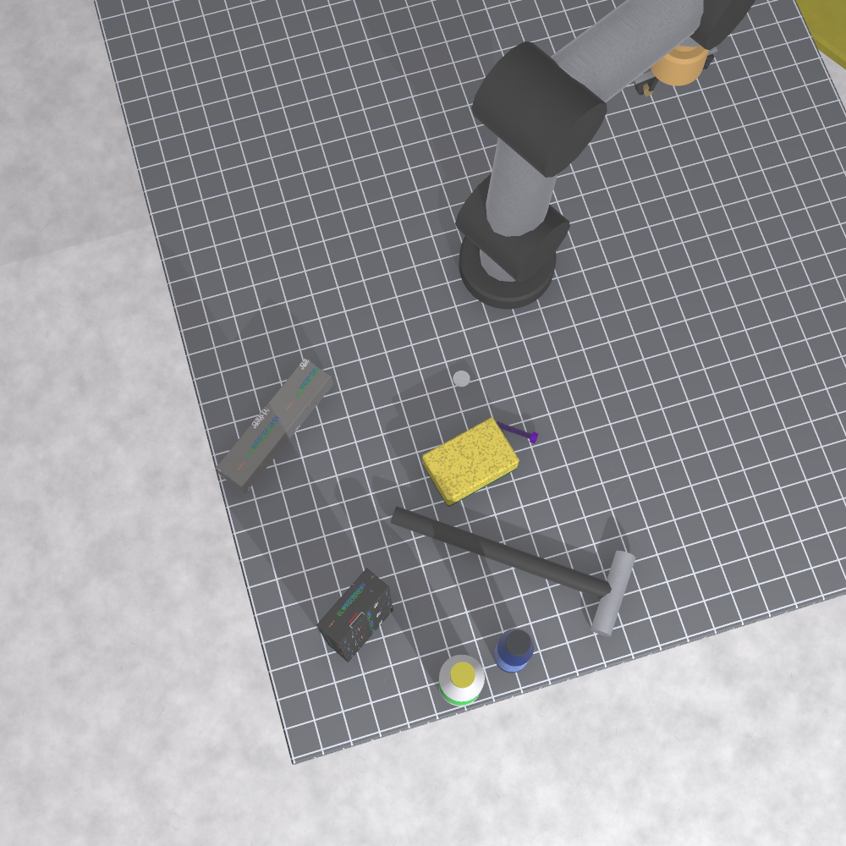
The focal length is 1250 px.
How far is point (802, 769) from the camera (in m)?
2.321
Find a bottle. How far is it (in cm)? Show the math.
Position in the image: (461, 680)
Edges: (461, 655), (461, 705)
Span in pixels = 705 − 655 = 50 px
True span ≈ 6.2 cm
Depth = focal length × true span / span in pixels = 1250 × 6.2 / 50 = 155.0 cm
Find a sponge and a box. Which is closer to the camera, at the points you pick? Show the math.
Sponge: at (469, 461), depth ≈ 166.3 cm
Box: at (356, 615), depth ≈ 145.9 cm
Depths: 145.9 < 166.3
Closer: box
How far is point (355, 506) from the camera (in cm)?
168.6
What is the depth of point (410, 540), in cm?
167.2
